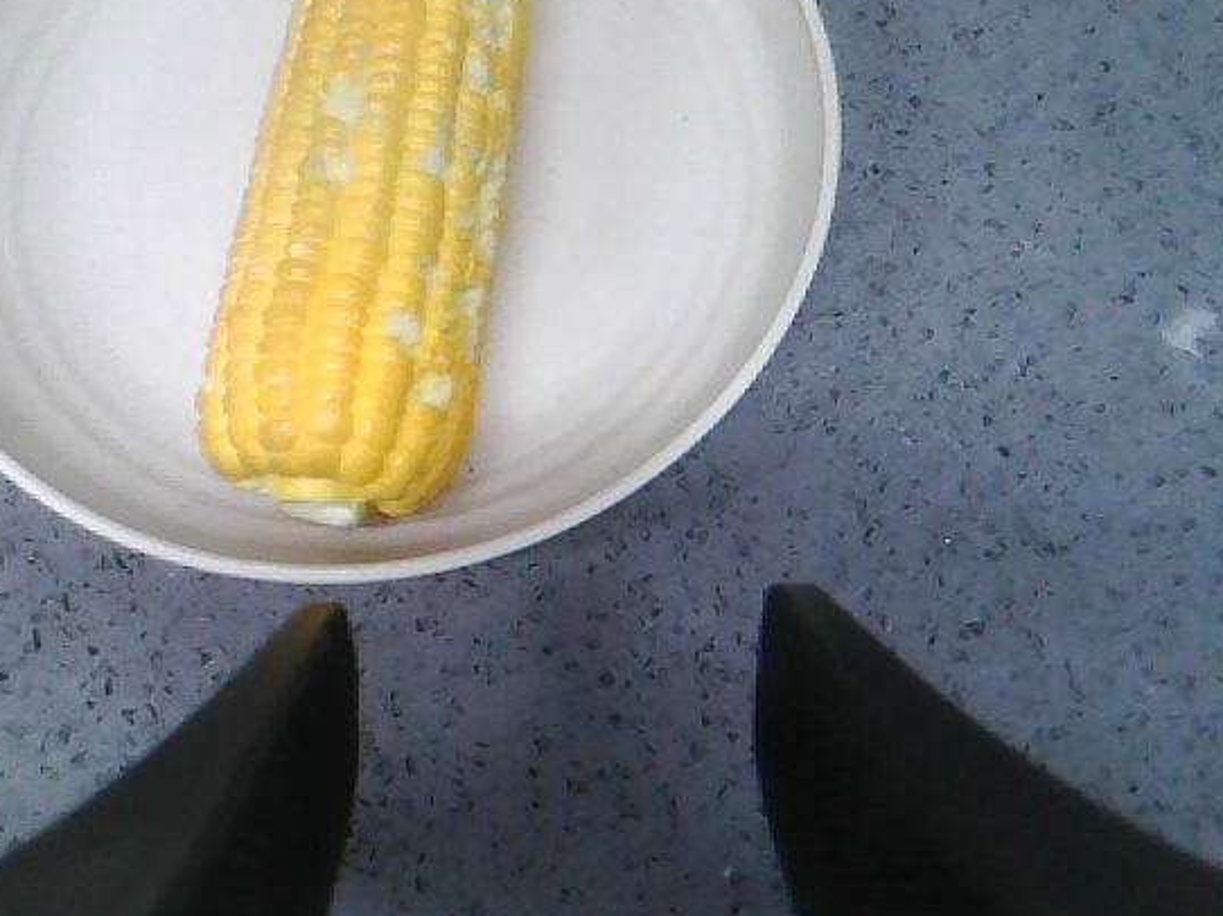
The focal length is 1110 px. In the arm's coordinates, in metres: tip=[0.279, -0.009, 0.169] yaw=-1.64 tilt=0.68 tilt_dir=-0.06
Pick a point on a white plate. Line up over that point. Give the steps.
White plate: pixel (75, 75)
Going straight down, the gripper lands at: (544, 695)
Offset right in the image ~ -0.104 m
Offset up in the image ~ 0.132 m
Image right, in the arm's axes = (cos(yaw), sin(yaw)) = (cos(-1.64), sin(-1.64)) = (-0.069, -0.998)
Image up, in the arm's axes = (-sin(yaw), cos(yaw)) = (0.998, -0.069)
Move = offset right * image right + offset up * image up = -0.104 * (-0.069, -0.998) + 0.132 * (0.998, -0.069) = (0.139, 0.095) m
New position = tip + move = (0.279, -0.009) + (0.139, 0.095) = (0.418, 0.086) m
Distance to move = sqrt(0.139**2 + 0.095**2) = 0.168 m
Lined up already (within 0.02 m)? 0.168 >= 0.02, so no
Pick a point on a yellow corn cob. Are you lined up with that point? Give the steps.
Yellow corn cob: pixel (337, 400)
Going straight down, the gripper lands at: (544, 695)
Offset right in the image ~ -0.034 m
Offset up in the image ~ 0.044 m
Image right, in the arm's axes = (cos(yaw), sin(yaw)) = (cos(-1.64), sin(-1.64)) = (-0.069, -0.998)
Image up, in the arm's axes = (-sin(yaw), cos(yaw)) = (0.998, -0.069)
Move = offset right * image right + offset up * image up = -0.034 * (-0.069, -0.998) + 0.044 * (0.998, -0.069) = (0.046, 0.031) m
New position = tip + move = (0.279, -0.009) + (0.046, 0.031) = (0.325, 0.022) m
Distance to move = sqrt(0.046**2 + 0.031**2) = 0.055 m
Lined up (within 0.02 m)? 0.055 >= 0.02, so no
